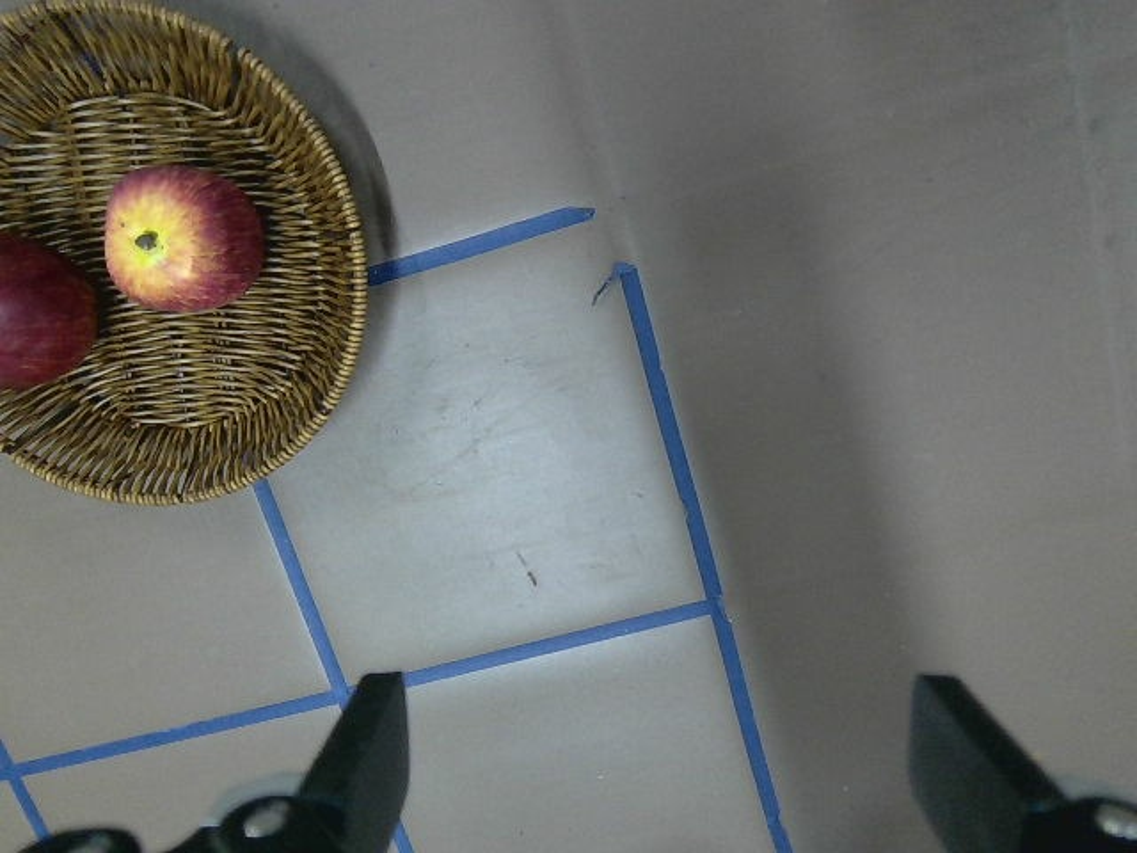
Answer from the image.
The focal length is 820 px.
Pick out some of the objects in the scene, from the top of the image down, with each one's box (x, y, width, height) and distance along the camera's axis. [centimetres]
brown wicker basket: [0, 2, 368, 503], 46.0 cm
red apple: [105, 165, 160, 148], 37.7 cm
red apple: [0, 233, 98, 156], 40.4 cm

